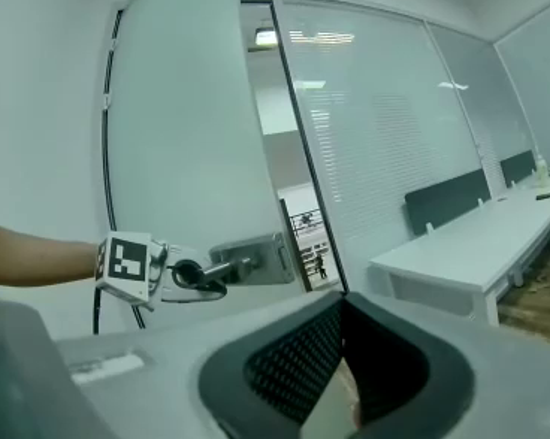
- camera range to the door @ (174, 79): 90.4 cm
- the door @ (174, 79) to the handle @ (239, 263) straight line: 93.5 cm
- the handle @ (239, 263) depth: 40.4 cm
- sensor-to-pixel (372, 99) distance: 101.5 cm
